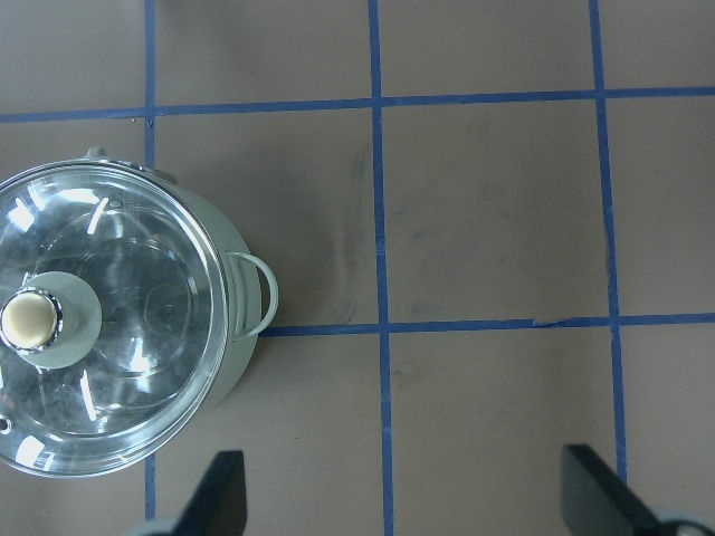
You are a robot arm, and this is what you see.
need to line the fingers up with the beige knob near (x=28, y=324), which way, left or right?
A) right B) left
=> B)
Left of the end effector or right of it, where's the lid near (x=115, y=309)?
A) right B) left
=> B)
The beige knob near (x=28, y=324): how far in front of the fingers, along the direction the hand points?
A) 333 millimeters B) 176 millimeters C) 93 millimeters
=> B)
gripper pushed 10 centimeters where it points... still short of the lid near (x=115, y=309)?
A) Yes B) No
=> A)
